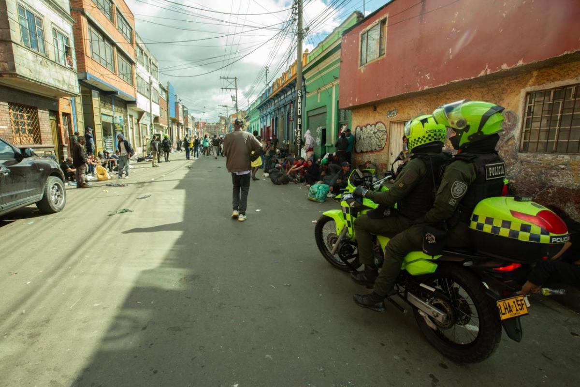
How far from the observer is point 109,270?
141 inches

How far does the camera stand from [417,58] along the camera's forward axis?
7707 millimetres

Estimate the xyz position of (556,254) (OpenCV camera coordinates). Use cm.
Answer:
(161, 37, 180)

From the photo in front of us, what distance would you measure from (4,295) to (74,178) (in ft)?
30.7

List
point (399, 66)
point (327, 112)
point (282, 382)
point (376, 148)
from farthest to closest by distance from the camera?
point (327, 112) → point (376, 148) → point (399, 66) → point (282, 382)

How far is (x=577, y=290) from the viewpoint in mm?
3006

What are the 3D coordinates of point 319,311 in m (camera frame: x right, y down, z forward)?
(0.28, 1.11, 2.82)

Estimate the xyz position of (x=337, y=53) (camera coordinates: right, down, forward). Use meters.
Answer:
(2.05, -6.09, 12.98)

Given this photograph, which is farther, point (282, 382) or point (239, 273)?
point (239, 273)

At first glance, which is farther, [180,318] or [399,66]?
[399,66]

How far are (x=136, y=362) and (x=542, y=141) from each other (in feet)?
22.0

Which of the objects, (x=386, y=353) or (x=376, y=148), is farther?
(x=376, y=148)

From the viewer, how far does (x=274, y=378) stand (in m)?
2.02

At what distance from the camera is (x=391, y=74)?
8812mm

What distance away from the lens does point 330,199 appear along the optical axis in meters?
8.14

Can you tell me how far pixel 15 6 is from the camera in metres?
10.2

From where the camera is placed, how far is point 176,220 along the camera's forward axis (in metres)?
5.80

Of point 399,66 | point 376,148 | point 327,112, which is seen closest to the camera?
point 399,66

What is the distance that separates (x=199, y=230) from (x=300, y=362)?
11.3 ft

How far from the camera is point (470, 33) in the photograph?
614 centimetres

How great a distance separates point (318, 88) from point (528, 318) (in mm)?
14373

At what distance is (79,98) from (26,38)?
5.73m

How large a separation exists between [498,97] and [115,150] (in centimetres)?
2194
